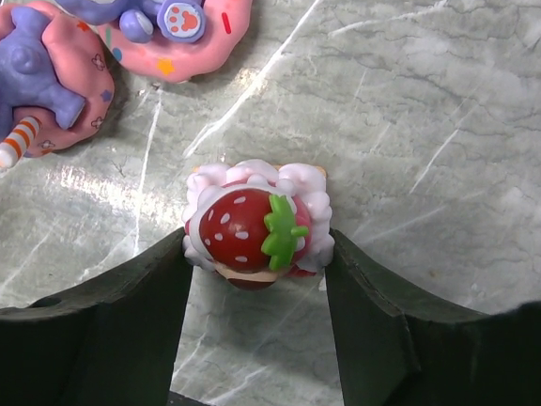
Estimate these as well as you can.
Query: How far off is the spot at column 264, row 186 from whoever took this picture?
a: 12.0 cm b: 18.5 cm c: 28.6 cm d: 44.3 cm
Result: a
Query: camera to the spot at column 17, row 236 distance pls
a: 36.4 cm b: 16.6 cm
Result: b
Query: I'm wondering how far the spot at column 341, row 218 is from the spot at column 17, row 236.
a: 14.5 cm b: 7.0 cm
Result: a
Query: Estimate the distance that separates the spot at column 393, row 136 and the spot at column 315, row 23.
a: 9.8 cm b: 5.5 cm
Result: b
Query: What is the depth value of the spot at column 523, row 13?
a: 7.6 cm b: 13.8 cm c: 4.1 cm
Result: b
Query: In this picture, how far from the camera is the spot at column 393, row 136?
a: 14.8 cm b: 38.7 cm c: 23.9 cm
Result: a
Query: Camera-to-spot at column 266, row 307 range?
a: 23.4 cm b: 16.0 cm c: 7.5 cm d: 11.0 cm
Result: b
